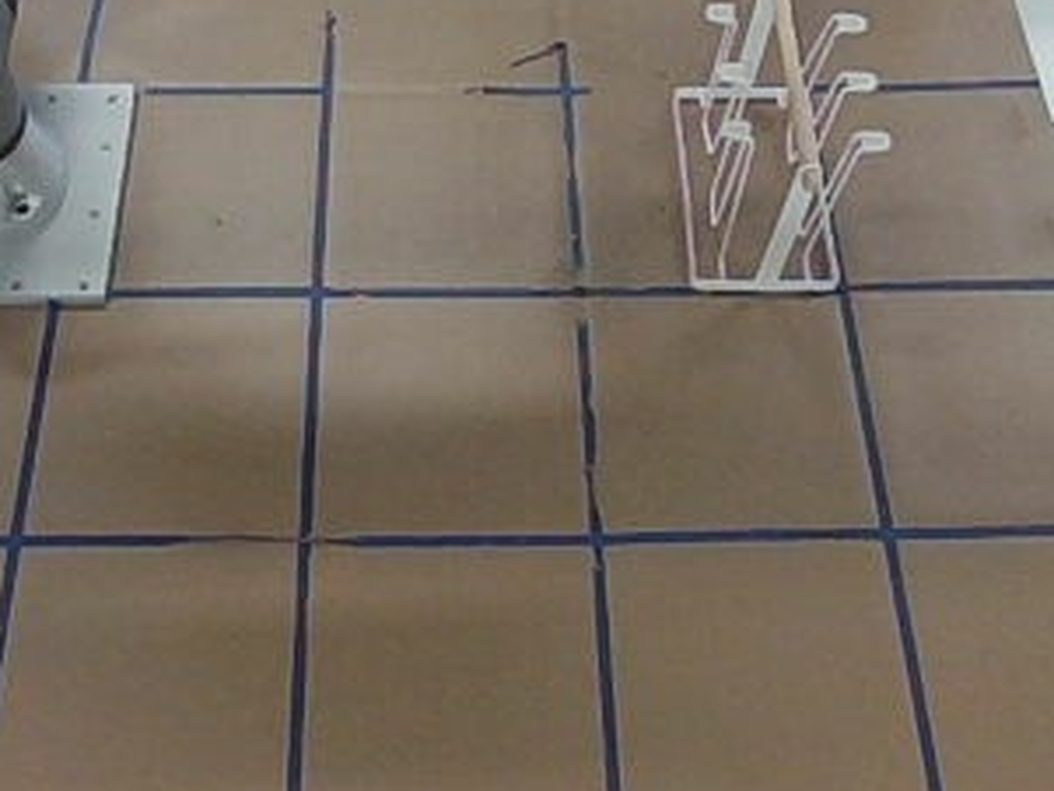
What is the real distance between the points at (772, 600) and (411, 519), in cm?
29.7
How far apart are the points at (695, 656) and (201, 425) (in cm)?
45.5
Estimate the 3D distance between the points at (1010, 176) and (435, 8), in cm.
59.4
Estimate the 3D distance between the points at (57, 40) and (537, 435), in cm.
66.1
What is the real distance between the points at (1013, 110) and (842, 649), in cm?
59.5
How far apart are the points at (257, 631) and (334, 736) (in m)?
0.104
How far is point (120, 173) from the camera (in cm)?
123.8
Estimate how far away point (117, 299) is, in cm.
118.3
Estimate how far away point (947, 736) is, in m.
0.978
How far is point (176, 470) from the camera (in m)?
1.093
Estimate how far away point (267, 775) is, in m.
0.972
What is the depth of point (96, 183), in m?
1.225
